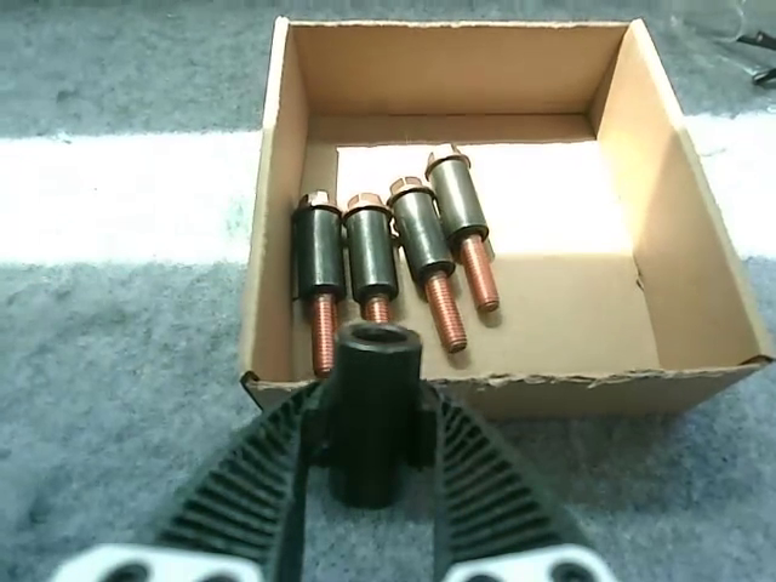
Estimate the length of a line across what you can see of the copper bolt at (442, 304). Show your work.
Physical size ≈ 3.1 cm
Edge pixels: (433, 275), (457, 351)
Size in pixels = √((457 - 433)² + (351 - 275)²) = 80 px
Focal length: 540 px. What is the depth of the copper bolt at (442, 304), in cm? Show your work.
Distance = focal length × physical size / size in pixels = 540 × 3.1 / 80 = 20.9 cm
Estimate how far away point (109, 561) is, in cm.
6.9
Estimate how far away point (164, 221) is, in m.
0.23
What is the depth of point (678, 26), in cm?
31.3
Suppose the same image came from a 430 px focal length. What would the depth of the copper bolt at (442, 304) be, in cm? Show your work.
Distance = focal length × physical size / size in pixels = 430 × 3.1 / 80 = 16.7 cm
